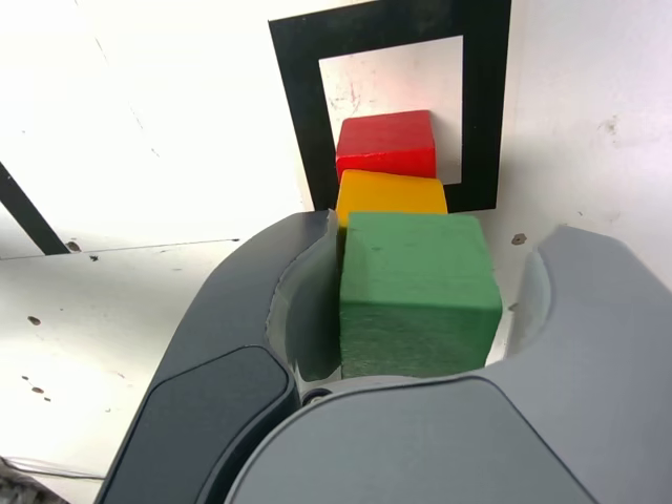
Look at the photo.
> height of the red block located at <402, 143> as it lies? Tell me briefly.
Its top is 3.8 cm up.
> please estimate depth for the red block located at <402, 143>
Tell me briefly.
It's 16.6 cm away.
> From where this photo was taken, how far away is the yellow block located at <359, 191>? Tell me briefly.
The depth is 15.9 cm.
